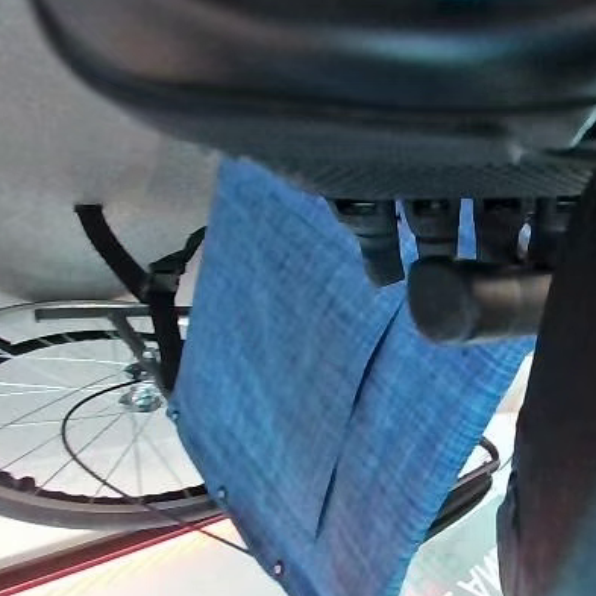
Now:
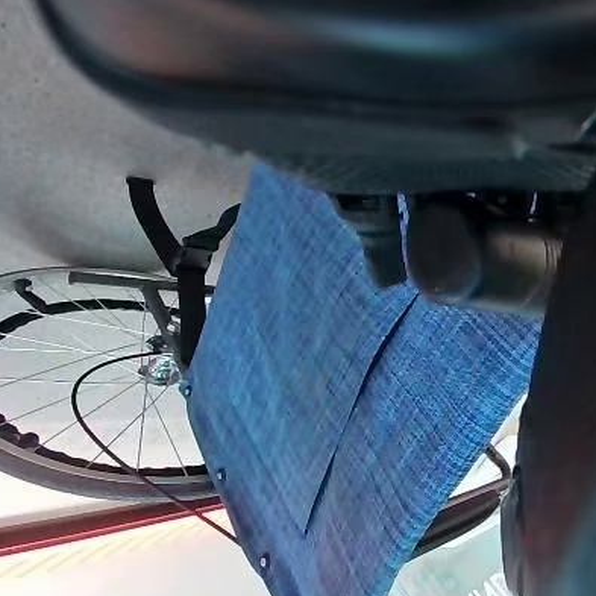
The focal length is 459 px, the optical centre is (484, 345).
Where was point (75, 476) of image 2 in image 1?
[79, 513]
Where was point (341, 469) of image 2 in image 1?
[346, 475]
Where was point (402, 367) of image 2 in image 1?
[393, 376]
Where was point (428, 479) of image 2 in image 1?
[429, 476]
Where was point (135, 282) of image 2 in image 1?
[102, 312]
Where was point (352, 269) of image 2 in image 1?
[333, 287]
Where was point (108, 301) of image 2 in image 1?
[76, 333]
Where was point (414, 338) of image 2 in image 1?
[401, 349]
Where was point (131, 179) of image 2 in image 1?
[80, 208]
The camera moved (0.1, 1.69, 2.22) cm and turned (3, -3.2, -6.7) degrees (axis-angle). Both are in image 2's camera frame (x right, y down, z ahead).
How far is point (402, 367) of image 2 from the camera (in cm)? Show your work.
In image 1: (393, 376)
Lens distortion: small
Corrected for the turn = (393, 376) rotated by (-3, 3.2, 6.7) degrees = (415, 390)
Shift in y = 390 - 367 = 23 px
Pixels from centre = 390 - 345 = 45 px
Depth = (focal length * move down - pixels from centre * move ahead) / shift = (459 * 1.69 - 45 * 2.22) / 23 = (775.71 - 99.9) / 23 = 675.81 / 23 = 29.4 cm
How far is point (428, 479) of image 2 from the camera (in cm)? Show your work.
In image 1: (429, 476)
Lens distortion: small
Corrected for the turn = (429, 476) rotated by (-3, 3.2, 6.7) degrees = (438, 496)
Shift in y = 496 - 479 = 17 px
Pixels from centre = 496 - 345 = 151 px
Depth = (focal length * move down - pixels from centre * move ahead) / shift = (459 * 1.69 - 151 * 2.22) / 17 = (775.71 - 335.22) / 17 = 440.49 / 17 = 25.9 cm
